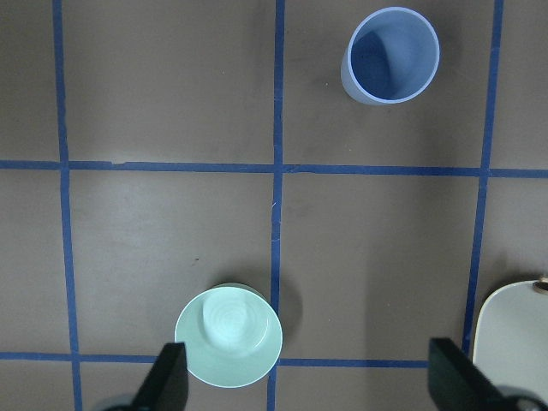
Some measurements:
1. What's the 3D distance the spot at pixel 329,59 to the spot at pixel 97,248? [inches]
13.5
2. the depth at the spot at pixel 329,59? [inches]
17.1
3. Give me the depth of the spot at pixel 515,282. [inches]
18.3
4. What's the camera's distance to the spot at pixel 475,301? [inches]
18.8
